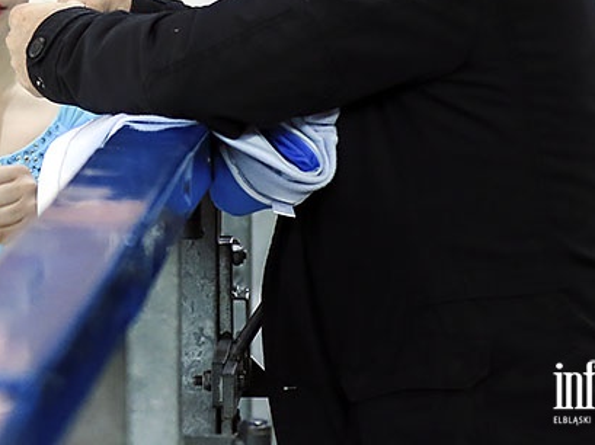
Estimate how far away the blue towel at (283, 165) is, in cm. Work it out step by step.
Edges: (213, 164), (337, 164)
Actual span ≈ 8.5 cm
Span in pixels = 337 - 213 = 124 px
Focal length ≈ 4140 px
Distance from the camera = focal length · actual span / span in pixels = 4140 · 8.5 / 124 = 283.8 cm
